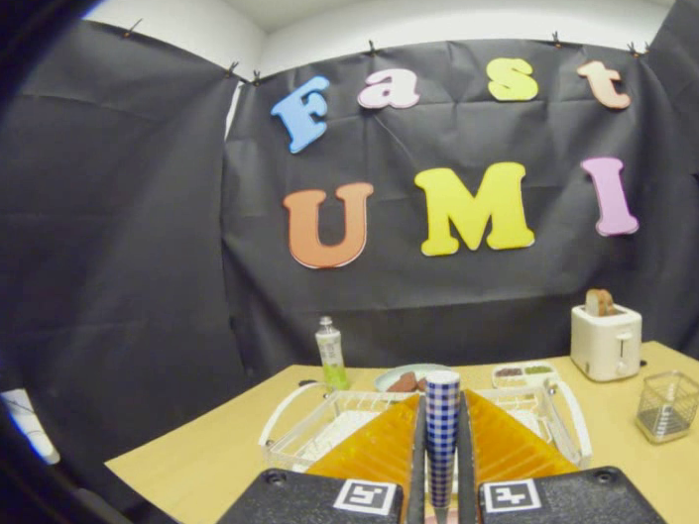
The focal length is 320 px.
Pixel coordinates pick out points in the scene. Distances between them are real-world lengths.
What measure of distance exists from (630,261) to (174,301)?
4.882 feet

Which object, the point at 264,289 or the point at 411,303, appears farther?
the point at 264,289

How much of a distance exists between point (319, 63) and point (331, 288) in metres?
1.085

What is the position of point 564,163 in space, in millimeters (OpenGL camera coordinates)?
(674, 388, -825)

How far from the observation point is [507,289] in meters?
0.870

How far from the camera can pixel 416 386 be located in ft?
2.345

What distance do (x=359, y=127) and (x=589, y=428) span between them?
1.191 m

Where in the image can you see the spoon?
(442,431)

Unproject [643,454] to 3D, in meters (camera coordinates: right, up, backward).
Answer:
(0.369, -0.314, -0.207)

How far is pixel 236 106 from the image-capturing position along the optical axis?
119.1 cm

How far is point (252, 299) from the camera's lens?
115.1cm

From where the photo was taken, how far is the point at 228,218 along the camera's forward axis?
1164 mm

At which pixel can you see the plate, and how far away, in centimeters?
(394, 377), 79.4 centimeters

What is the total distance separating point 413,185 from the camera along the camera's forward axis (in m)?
0.993

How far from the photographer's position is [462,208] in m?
0.939

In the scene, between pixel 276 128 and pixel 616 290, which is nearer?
pixel 616 290

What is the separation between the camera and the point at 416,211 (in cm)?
98.7

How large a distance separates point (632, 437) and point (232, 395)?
3.899 feet
